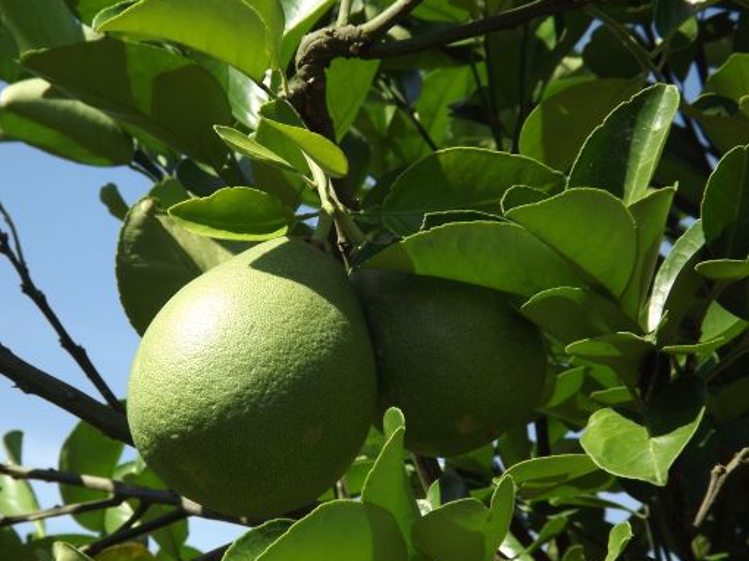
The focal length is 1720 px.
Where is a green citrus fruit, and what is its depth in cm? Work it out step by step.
Location: (254, 382)
Endpoints: (198, 500), (316, 250)
Size in pixels = √((316 − 198)² + (500 − 250)²) = 276 px
Physical size ≈ 12.9 cm
Distance = focal length × physical size / size in pixels = 1720 × 12.9 / 276 = 80.4 cm
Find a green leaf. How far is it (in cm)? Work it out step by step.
Location: (480, 257)
Endpoints: (367, 260), (573, 270)
Size in pixels = √((573 − 367)² + (270 − 260)²) = 206 px
Physical size ≈ 9.8 cm
Distance = focal length × physical size / size in pixels = 1720 × 9.8 / 206 = 81.8 cm
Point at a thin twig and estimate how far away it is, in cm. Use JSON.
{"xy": [43, 303], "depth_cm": 114.7}
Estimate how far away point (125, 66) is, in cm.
94.4
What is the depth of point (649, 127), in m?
0.849
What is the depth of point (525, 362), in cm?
85.2
